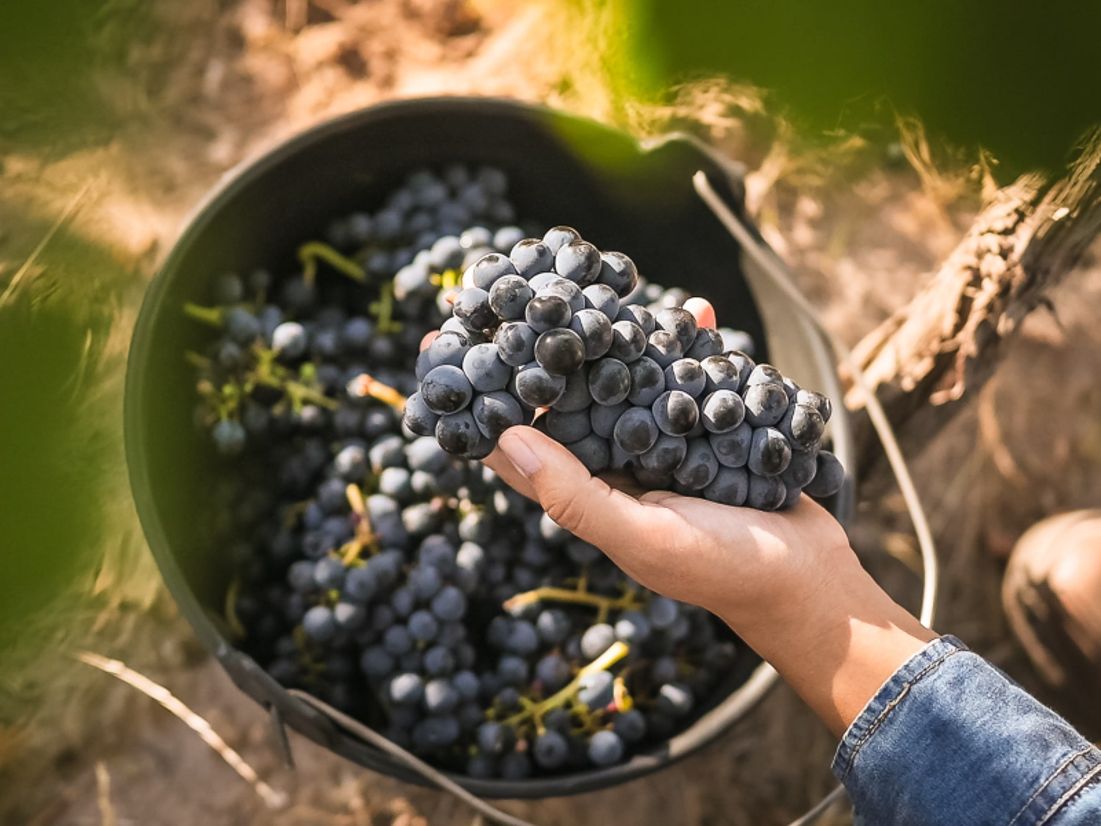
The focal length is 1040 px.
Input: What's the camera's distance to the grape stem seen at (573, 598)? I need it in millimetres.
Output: 497 mm.
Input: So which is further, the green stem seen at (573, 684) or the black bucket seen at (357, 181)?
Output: The black bucket.
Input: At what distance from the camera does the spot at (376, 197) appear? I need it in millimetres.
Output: 576 mm.
